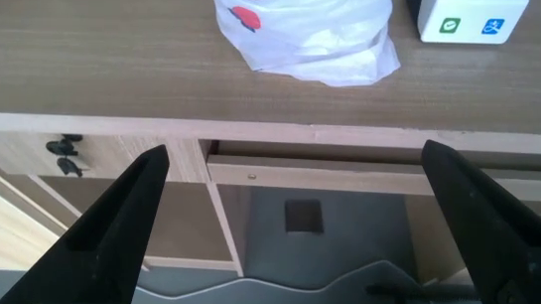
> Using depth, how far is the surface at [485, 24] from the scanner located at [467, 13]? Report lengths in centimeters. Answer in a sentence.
The real-world distance between the surface at [485, 24] and the scanner located at [467, 13] is approximately 2.5 cm.
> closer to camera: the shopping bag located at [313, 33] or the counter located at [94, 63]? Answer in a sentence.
In the depth comparison of the shopping bag located at [313, 33] and the counter located at [94, 63], the closer one is the shopping bag.
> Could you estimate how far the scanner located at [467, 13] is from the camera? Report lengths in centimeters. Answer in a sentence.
From the lens, the scanner located at [467, 13] is about 32.1 cm away.
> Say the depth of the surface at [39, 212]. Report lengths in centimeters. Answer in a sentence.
The estimated depth of the surface at [39, 212] from the camera is 51.0 cm.
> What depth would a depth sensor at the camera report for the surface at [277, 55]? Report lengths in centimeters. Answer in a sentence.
Relative to the camera, the surface at [277, 55] sits at a depth of 28.2 cm.
